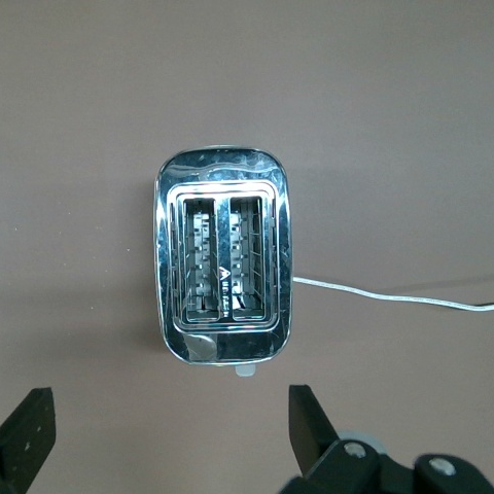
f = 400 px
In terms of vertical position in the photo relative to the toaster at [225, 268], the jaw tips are further down.
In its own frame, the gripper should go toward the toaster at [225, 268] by 4.5 cm right and 0.4 cm up.
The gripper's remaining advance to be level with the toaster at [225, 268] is 28.8 cm.
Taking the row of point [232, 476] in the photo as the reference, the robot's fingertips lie above it.
